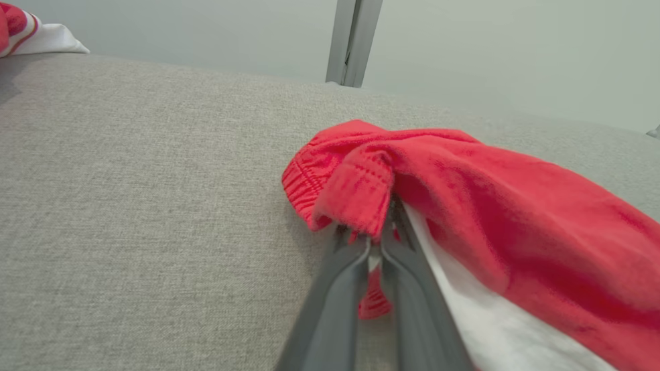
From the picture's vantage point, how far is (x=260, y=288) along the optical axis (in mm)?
162

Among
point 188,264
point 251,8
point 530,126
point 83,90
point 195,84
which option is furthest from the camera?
point 251,8

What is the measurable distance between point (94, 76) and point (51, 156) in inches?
4.81

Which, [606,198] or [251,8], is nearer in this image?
[606,198]

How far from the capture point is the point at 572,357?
121mm

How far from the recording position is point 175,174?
0.209 metres

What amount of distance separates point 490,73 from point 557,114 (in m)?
0.258

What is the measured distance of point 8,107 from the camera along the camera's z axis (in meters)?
0.238

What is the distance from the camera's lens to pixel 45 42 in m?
0.326

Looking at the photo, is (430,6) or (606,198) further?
(430,6)

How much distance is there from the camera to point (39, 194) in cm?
18.5

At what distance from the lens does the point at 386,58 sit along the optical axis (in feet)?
2.119

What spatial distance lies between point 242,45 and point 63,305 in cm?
54.8

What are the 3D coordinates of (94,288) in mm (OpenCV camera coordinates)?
(-103, 46, 152)

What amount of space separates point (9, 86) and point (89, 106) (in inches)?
2.78

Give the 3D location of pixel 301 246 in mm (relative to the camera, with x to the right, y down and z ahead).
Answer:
(-15, 33, 182)

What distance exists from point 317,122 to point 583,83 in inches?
31.32

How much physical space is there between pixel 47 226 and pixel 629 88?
1117 millimetres

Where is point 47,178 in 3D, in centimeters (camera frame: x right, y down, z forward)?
(-15.8, -0.4, 19.4)

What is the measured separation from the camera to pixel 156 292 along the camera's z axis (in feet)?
0.507

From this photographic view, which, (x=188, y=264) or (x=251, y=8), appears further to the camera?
(x=251, y=8)

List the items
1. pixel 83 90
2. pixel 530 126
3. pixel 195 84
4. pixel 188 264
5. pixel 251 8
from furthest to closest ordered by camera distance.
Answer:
pixel 251 8
pixel 530 126
pixel 195 84
pixel 83 90
pixel 188 264

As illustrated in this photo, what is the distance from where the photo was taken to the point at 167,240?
175 millimetres
